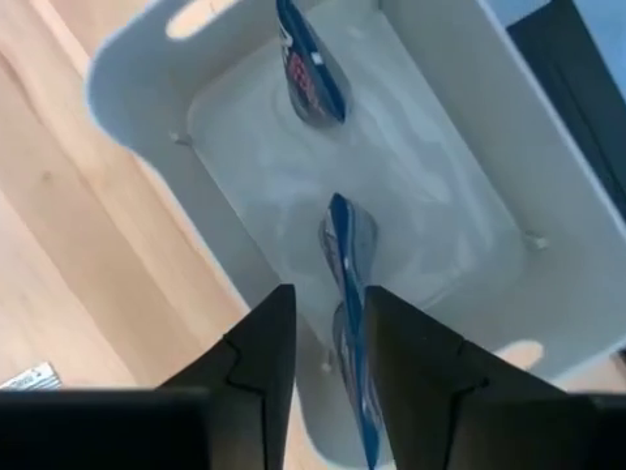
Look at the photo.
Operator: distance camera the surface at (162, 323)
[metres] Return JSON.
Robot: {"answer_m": 0.250}
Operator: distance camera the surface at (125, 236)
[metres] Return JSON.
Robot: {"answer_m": 0.246}
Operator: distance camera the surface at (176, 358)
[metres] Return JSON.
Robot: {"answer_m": 0.252}
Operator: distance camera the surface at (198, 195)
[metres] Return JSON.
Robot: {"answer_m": 0.205}
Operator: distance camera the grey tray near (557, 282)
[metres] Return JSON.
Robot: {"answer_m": 0.195}
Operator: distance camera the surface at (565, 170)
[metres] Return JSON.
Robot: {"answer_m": 0.155}
